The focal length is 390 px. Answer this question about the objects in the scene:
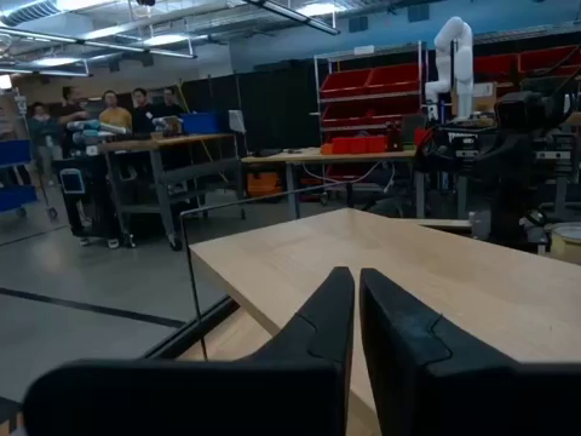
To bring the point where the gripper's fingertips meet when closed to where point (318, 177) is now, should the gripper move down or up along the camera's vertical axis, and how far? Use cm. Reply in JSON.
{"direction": "up", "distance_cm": 34.7}

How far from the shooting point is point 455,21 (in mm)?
2071

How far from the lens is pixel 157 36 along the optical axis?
4988mm

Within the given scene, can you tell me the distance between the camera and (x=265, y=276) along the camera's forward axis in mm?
276

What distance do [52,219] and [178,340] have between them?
534.2cm

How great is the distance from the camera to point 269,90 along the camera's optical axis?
401.3 centimetres

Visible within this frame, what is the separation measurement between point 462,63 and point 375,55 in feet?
5.383

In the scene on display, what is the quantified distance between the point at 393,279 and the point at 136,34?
18.559ft

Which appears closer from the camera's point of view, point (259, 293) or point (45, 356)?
point (259, 293)

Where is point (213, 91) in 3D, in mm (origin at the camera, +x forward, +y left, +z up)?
(4314, 813, 1359)

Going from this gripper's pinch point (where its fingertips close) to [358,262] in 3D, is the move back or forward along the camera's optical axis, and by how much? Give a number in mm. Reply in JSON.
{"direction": "forward", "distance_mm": 177}

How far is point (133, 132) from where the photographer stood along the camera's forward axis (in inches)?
140.70

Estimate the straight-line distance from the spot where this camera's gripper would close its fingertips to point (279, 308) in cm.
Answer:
13.0

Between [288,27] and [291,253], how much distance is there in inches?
191.98

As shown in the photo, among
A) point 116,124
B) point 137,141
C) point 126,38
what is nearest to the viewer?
point 137,141

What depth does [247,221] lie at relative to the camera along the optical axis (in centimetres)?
359.4

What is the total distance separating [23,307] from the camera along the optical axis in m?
2.880

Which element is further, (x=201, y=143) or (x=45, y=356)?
(x=201, y=143)

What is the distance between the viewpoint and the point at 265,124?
4.008 m

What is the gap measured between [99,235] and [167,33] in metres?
2.819

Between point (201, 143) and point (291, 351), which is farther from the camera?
point (201, 143)

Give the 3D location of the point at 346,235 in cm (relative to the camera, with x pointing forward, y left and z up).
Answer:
(34.9, -5.1, -1.6)

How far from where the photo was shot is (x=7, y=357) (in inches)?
89.97

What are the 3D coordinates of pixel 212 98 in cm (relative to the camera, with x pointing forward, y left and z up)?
(431.7, 82.7, 128.2)

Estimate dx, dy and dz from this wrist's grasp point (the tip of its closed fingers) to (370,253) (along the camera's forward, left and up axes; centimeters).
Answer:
(19.1, -4.2, -0.8)

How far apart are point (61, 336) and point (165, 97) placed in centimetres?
263.1

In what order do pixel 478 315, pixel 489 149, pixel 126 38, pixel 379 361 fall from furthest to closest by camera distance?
pixel 126 38
pixel 489 149
pixel 478 315
pixel 379 361
